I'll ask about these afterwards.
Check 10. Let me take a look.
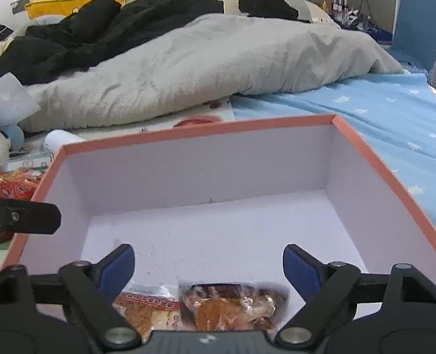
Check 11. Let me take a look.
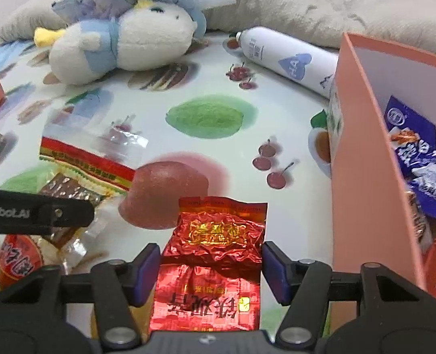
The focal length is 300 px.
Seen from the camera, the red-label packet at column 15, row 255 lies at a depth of 6.5 inches.
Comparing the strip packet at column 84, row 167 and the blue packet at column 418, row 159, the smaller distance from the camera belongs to the strip packet.
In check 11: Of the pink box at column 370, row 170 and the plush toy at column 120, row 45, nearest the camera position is the pink box.
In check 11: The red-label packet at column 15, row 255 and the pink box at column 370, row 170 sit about 9.2 inches from each other.
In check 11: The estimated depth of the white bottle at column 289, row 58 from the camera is 14.9 inches.
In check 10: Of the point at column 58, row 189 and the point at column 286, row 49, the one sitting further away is the point at column 286, row 49.
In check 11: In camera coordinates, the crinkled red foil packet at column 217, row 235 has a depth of 5.7 inches.
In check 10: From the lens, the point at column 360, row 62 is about 25.5 inches away.
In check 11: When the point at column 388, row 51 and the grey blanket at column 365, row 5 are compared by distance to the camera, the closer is the point at column 388, row 51.
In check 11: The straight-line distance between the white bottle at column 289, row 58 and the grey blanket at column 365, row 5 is 11.7 inches.
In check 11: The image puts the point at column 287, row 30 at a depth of 19.0 inches.
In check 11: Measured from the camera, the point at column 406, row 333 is 2.0 inches away.
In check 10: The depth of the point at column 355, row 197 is 12.3 inches.
